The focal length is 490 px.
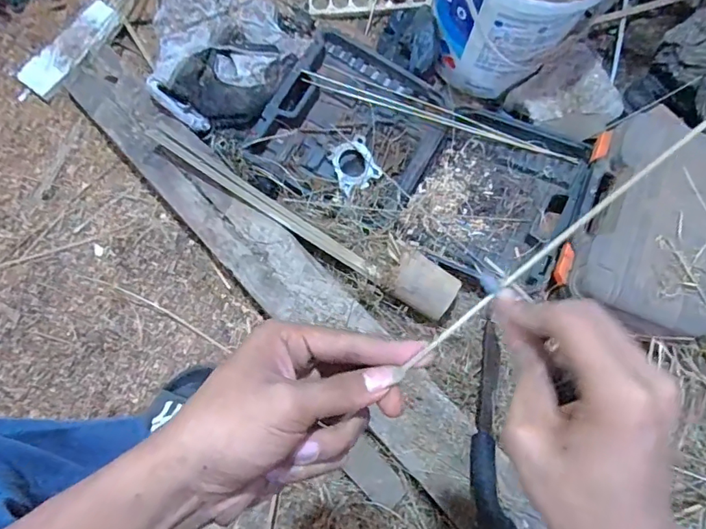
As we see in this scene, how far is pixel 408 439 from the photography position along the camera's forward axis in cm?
70.1

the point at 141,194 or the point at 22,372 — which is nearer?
the point at 22,372

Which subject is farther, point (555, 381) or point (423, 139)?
point (423, 139)

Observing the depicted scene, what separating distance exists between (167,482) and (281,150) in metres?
0.761

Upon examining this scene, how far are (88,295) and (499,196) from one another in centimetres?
74.1

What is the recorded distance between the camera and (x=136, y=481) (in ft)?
0.737

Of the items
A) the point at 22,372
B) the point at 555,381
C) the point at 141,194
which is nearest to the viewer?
the point at 555,381

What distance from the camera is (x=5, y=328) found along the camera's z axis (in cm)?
84.0

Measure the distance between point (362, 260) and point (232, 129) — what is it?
0.339 m

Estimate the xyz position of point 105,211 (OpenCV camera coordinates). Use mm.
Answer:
(-445, -95, 923)

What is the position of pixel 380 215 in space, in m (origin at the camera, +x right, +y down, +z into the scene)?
(0.051, -0.085, 0.876)

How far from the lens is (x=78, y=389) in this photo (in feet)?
2.620

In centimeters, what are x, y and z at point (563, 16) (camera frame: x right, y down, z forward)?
(34.1, -40.0, 80.3)

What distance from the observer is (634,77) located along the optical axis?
1062mm

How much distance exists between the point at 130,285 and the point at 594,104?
3.011 ft

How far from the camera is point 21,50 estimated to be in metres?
1.044

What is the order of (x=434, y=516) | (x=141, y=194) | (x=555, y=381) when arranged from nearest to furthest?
(x=555, y=381), (x=434, y=516), (x=141, y=194)

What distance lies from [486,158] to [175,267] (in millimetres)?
599

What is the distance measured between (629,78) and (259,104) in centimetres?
79.7

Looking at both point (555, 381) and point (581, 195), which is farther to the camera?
point (581, 195)

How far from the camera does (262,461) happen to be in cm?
22.7

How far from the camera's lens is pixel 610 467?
0.205 m

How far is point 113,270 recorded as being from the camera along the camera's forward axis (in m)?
0.883
